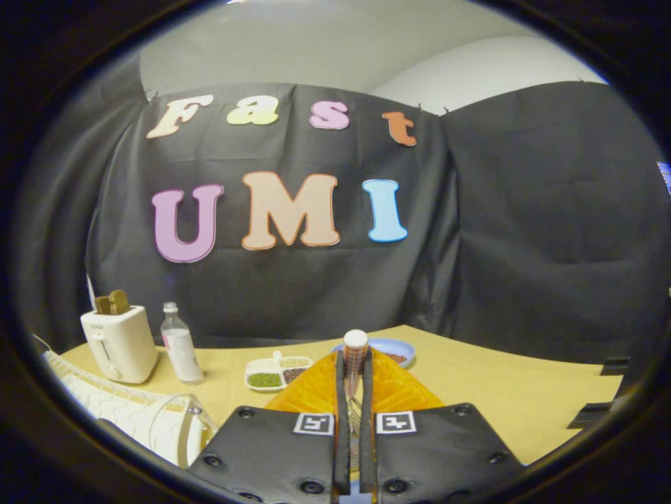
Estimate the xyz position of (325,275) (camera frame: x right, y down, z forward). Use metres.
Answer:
(-0.038, 0.097, 0.829)

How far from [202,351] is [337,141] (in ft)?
3.40

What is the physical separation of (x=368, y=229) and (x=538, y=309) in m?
0.78

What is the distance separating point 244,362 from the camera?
19.09 inches

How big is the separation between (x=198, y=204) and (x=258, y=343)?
614mm

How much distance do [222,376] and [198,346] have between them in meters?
0.39

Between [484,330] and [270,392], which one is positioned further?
[484,330]

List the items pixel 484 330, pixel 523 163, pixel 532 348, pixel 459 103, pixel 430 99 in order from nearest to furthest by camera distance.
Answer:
pixel 532 348 < pixel 523 163 < pixel 484 330 < pixel 459 103 < pixel 430 99

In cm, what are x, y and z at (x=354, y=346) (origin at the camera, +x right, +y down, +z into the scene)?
(0.9, 5.2, 10.1)

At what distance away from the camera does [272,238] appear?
783mm

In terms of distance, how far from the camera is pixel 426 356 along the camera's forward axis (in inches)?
18.23

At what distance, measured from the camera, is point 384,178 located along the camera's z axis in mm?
950

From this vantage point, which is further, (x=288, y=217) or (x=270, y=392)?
(x=288, y=217)

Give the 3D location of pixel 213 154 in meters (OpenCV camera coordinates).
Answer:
(-0.490, -0.444, 0.735)

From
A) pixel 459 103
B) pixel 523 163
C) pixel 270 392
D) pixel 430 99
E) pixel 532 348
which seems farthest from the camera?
pixel 430 99

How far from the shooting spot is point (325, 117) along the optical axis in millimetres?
890

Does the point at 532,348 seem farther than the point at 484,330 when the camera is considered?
No

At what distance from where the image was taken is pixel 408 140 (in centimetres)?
101.7

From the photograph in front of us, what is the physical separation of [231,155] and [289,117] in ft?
1.07

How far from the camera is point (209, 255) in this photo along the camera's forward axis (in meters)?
0.71

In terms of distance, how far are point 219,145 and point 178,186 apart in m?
0.25

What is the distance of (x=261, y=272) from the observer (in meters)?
0.76

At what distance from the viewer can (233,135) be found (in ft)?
2.50
